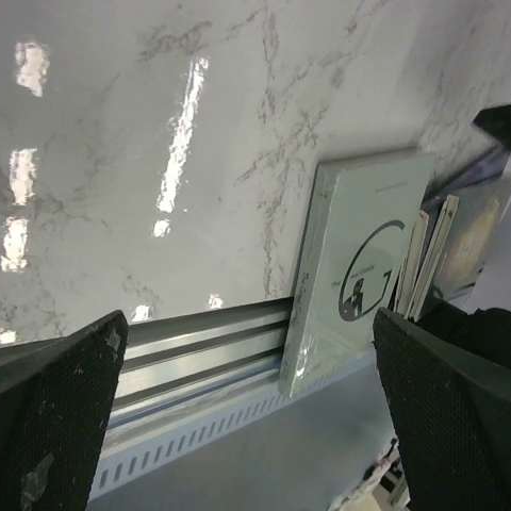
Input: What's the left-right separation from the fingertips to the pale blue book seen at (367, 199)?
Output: My estimate is 92 millimeters to the right.
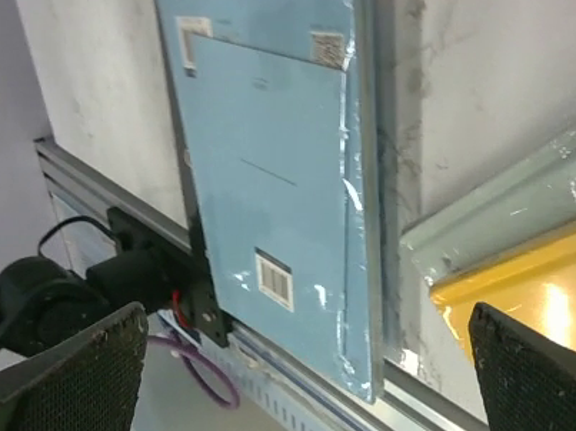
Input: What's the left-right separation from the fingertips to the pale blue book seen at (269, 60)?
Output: My estimate is 17 millimeters to the left.
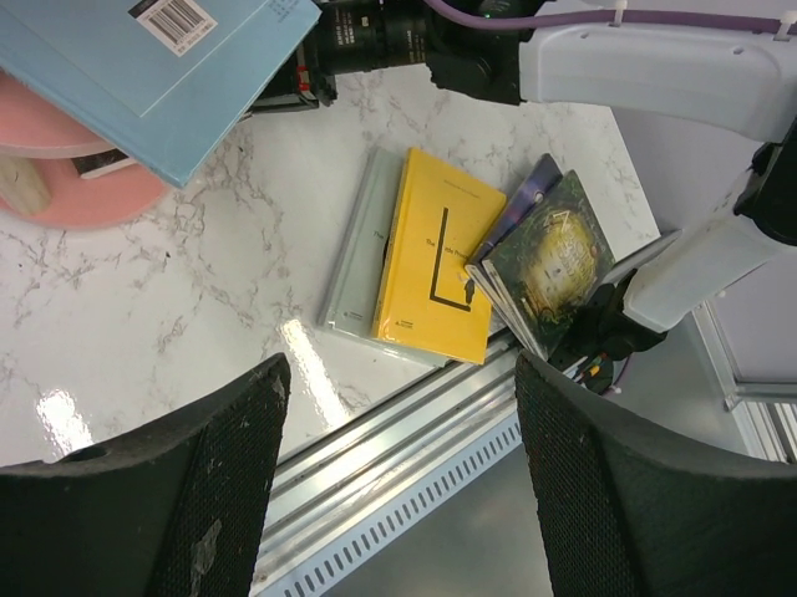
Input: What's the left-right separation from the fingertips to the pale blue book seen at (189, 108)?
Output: My estimate is 116 millimeters to the left.
